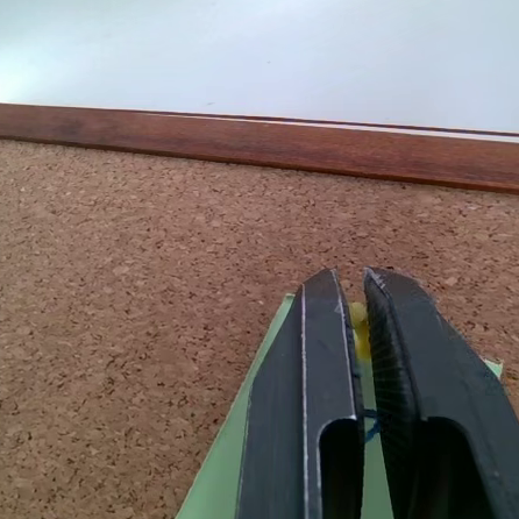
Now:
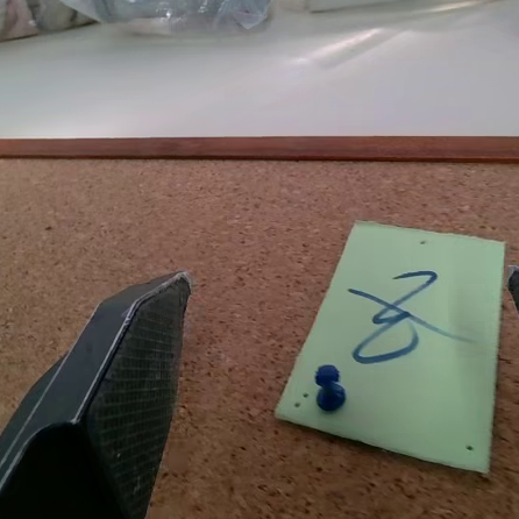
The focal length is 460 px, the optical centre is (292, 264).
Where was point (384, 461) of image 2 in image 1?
out of view
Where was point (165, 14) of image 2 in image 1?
out of view
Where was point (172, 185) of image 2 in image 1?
[61, 193]
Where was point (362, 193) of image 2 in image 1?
[304, 236]
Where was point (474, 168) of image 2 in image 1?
[476, 200]
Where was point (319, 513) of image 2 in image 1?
out of view
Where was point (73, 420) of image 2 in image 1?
on the gripper
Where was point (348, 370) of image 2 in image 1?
out of view
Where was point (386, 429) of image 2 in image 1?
out of view
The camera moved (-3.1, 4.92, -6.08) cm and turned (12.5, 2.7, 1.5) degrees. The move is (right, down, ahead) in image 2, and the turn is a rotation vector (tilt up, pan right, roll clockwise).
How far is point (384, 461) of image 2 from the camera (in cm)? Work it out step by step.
In image 1: out of view, so can't triangulate
Estimated depth ≈ 11.1 cm
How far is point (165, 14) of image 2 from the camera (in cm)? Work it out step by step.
In image 1: out of view, so can't triangulate
Estimated depth ≈ 39.2 cm
